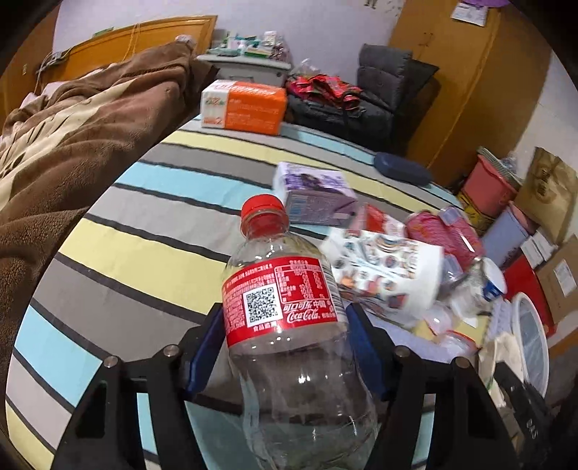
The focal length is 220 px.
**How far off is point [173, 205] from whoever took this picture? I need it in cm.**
18.4 cm

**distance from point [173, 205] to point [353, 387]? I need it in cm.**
19.5 cm

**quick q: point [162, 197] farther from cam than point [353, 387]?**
yes

